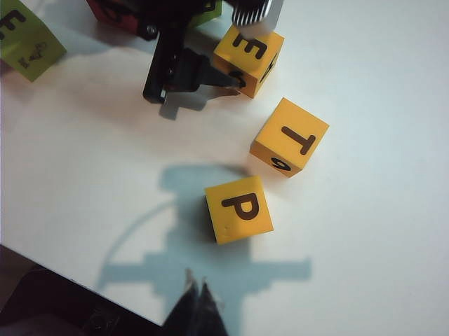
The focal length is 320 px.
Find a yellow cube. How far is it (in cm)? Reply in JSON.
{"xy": [236, 203], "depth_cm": 27.7}
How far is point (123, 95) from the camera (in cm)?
34.2
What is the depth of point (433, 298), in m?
0.319
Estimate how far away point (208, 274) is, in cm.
31.3
